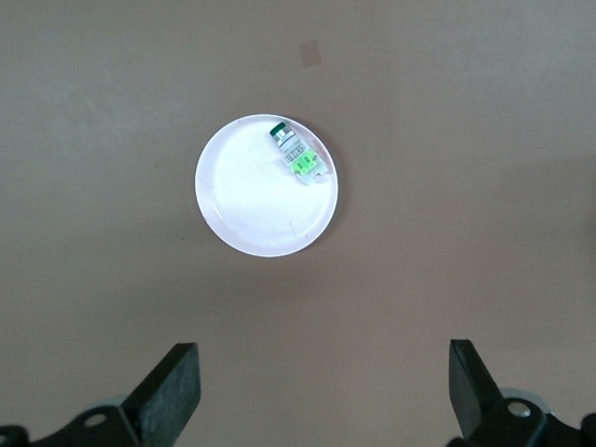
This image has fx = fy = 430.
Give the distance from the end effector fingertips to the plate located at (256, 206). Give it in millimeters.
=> Around 419 mm to the plate located at (256, 206).
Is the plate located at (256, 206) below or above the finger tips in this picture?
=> In the picture, the plate located at (256, 206) is above the finger tips.
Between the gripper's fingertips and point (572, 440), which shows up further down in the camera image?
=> In the camera image, point (572, 440) appears further down.
